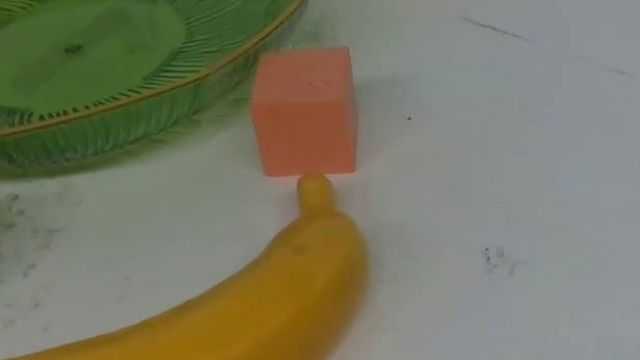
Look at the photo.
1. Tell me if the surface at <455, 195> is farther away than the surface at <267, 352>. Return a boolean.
True
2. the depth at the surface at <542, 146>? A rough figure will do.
0.36 meters
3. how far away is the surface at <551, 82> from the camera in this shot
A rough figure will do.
0.40 meters
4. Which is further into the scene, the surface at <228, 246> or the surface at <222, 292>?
The surface at <228, 246>
